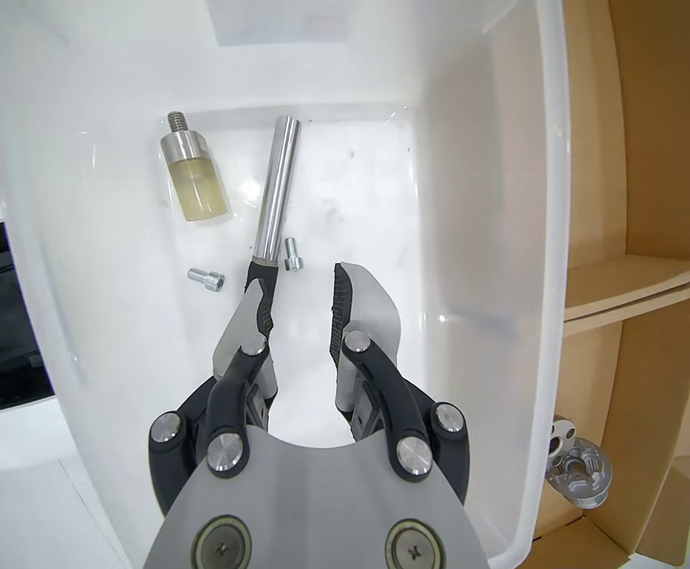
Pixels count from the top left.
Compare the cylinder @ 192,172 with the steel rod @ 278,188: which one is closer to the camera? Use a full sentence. Between the steel rod @ 278,188 and the cylinder @ 192,172, the nearer to the camera turns out to be the cylinder.
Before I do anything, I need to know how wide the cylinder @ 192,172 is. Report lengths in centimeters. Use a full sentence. The cylinder @ 192,172 is approximately 2.4 centimeters in width.
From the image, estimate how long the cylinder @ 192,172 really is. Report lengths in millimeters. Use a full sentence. The longest visible dimension of the cylinder @ 192,172 is 65 millimeters.
